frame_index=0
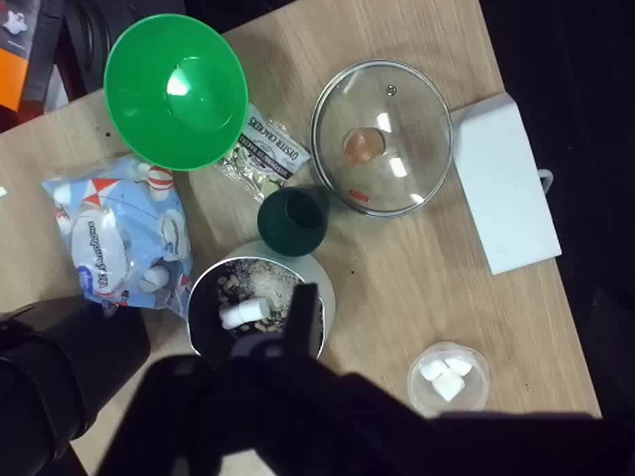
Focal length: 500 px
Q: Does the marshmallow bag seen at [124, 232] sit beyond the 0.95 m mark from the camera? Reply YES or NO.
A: NO
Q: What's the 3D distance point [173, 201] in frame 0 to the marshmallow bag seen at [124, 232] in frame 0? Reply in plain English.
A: approx 0.066 m
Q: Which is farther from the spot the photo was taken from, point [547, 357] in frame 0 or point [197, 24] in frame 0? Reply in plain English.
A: Point [547, 357] in frame 0 lies farther out.
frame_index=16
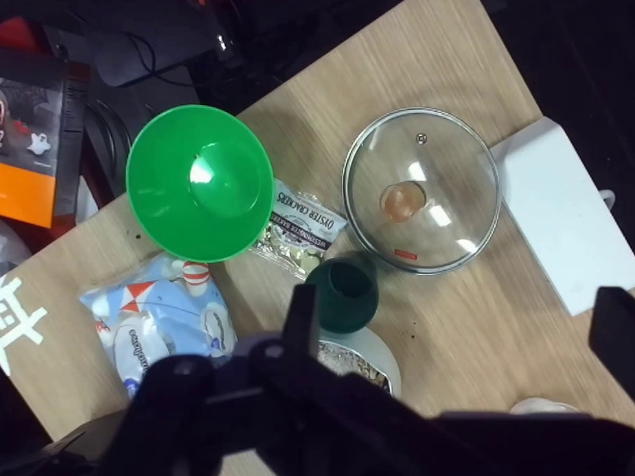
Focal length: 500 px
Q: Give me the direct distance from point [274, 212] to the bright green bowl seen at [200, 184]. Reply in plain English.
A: I get 0.094 m.
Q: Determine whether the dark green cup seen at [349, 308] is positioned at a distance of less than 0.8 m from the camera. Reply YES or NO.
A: YES
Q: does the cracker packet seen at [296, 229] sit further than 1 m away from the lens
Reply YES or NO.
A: NO
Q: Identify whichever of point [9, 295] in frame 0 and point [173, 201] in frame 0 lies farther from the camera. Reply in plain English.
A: The farther one is point [9, 295] in frame 0.
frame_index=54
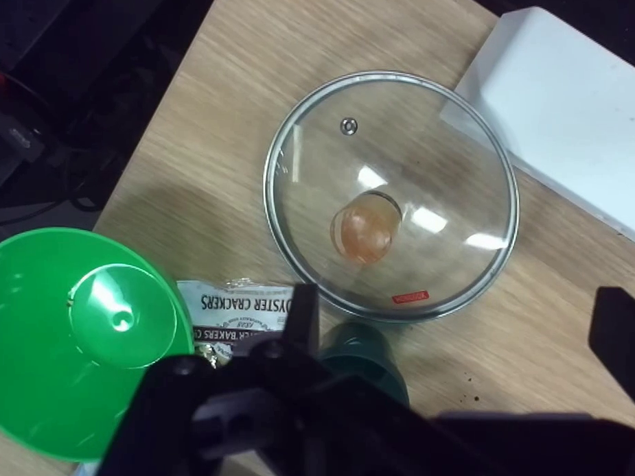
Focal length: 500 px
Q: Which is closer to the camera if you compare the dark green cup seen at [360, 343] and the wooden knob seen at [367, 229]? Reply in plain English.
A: The wooden knob is nearer.
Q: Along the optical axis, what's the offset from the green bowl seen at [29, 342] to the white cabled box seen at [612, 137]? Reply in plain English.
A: -0.093 m.
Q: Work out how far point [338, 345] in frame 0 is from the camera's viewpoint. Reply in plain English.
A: It's about 0.664 m away.
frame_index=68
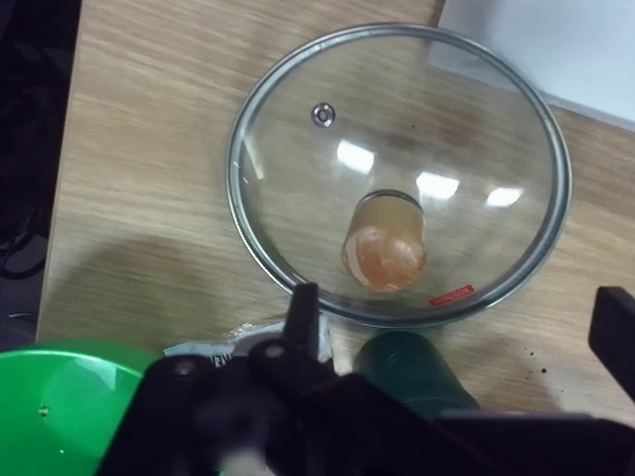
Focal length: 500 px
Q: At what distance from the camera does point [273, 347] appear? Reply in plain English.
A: That's 0.117 m.
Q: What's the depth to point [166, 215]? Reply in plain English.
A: Maybe 0.301 m.
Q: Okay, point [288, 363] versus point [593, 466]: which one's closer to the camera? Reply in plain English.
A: Point [593, 466], I think.
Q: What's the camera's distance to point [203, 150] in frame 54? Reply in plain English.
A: About 0.379 m.
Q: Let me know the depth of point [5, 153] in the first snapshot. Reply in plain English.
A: Its depth is about 0.674 m.
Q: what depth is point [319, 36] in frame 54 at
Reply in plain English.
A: 0.354 m, roughly.
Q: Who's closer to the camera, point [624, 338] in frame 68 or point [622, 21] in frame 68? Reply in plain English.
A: That would be point [624, 338] in frame 68.
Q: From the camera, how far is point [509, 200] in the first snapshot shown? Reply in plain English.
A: About 0.517 m.
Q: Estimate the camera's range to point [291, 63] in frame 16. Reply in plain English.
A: Close to 0.618 m.
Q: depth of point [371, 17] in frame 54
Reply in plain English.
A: Roughly 0.348 m from the viewpoint.
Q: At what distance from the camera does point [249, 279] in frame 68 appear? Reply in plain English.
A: Its depth is about 0.313 m.
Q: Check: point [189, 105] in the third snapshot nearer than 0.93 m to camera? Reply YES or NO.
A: YES
